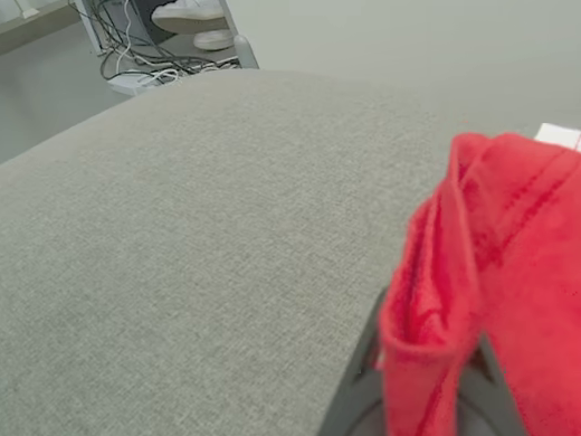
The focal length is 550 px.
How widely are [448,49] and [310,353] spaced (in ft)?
2.046

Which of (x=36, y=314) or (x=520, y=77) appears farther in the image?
(x=520, y=77)

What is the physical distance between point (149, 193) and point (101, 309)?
11.0 cm

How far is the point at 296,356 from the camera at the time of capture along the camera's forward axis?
214 millimetres

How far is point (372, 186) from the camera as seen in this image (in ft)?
1.005

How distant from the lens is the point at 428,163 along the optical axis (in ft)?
1.029

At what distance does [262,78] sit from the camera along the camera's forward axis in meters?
0.566

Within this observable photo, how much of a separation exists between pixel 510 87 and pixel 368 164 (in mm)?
439

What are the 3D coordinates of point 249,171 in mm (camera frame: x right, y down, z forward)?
(-23, -29, 364)

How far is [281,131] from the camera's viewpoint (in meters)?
0.411

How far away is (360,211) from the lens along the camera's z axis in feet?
0.939

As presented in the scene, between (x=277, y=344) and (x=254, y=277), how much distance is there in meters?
0.049

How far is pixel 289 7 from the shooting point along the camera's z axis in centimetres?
96.2

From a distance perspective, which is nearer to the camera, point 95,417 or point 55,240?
point 95,417

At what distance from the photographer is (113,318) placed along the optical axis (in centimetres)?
27.5

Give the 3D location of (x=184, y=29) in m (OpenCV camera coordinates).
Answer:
(-0.306, -0.577, 1.860)

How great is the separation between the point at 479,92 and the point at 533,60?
0.335 feet

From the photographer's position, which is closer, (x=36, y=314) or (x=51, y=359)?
(x=51, y=359)

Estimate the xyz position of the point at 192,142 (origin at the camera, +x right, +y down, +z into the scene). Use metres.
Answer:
(-0.068, -0.055, 0.435)

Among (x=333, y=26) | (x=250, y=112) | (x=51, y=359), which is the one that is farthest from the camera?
(x=333, y=26)

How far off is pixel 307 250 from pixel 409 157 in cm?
10.0

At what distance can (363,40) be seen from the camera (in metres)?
0.857

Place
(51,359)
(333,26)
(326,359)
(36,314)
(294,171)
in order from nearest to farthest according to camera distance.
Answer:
(326,359) < (51,359) < (36,314) < (294,171) < (333,26)
